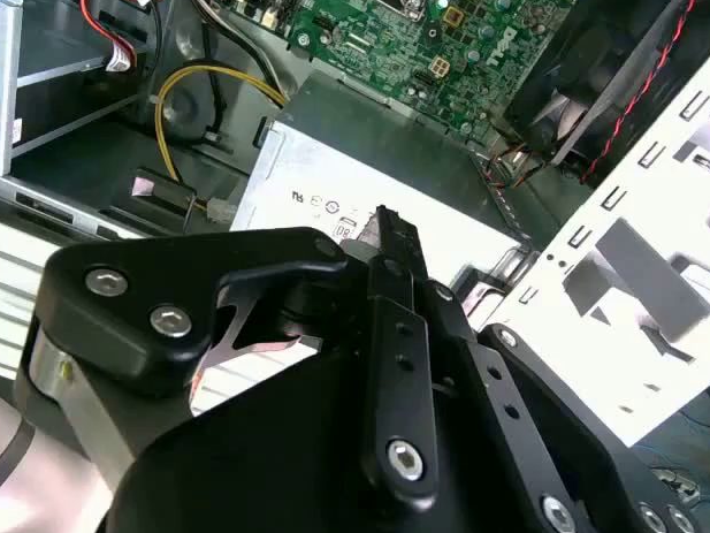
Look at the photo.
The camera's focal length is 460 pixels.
Query: In terms of depth, which comes first from the camera: the power supply at (381, 144) or point (276, 119)?
Result: point (276, 119)
Query: how far apart the power supply at (381, 144) and point (239, 115)
Report lengths in cm. Number only.
Result: 15
Query: Estimate the distance that separates point (226, 307) and point (559, 355). Report lengths in cm. Number only.
Result: 45
Query: please estimate depth for point (509, 90)
Report lengths in cm. Number only.
Result: 32
Query: From where this photo was taken, how far away is point (527, 58) (cm)? Number only.
Result: 31
